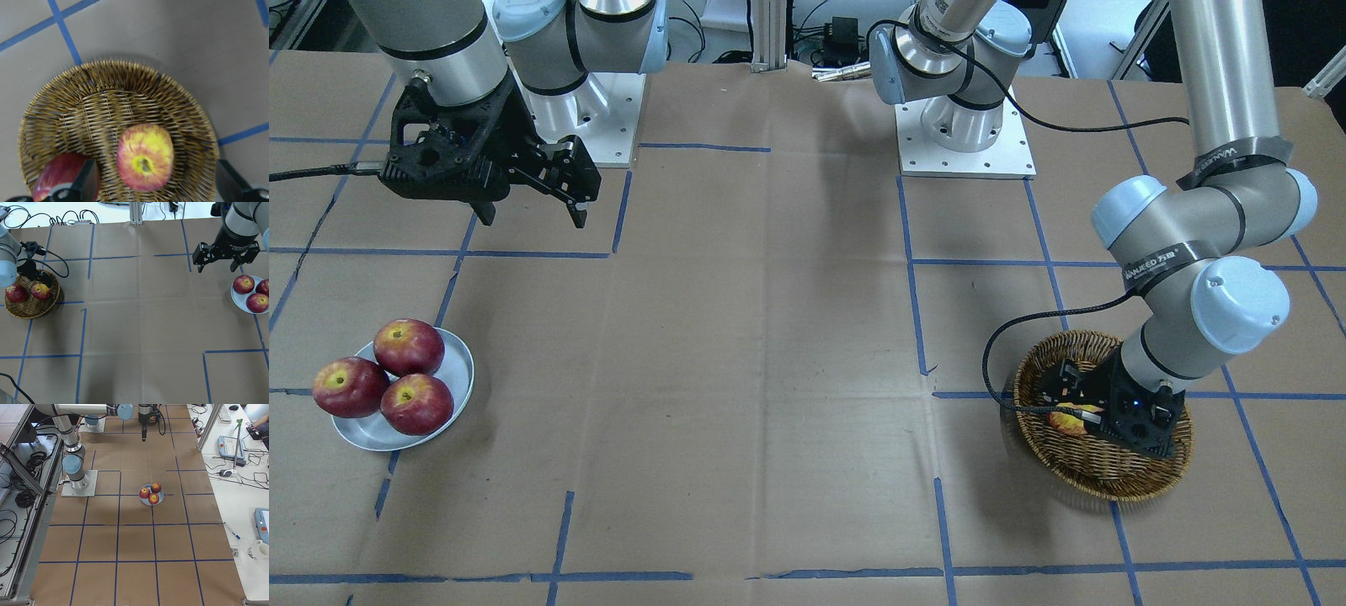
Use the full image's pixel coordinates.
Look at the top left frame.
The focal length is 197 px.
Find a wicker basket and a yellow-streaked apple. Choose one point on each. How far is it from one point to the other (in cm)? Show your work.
Wicker basket: at (63, 105), depth: about 26.8 cm
Yellow-streaked apple: at (145, 156), depth: about 21.0 cm
Difference across the image: about 12.2 cm
Depth difference = 26.8 - 21.0 = 5.8 cm
Distance = sqrt(difference across the image^2 + depth difference^2) = sqrt(12.2^2 + 5.8^2) = 13.5 cm
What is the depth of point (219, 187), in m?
0.132
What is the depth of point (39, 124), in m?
0.274
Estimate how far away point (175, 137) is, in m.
0.260
